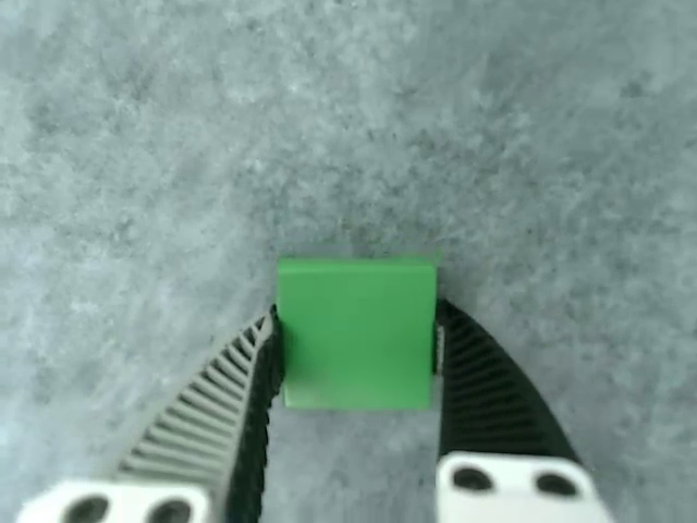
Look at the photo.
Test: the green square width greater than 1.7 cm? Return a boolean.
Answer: true
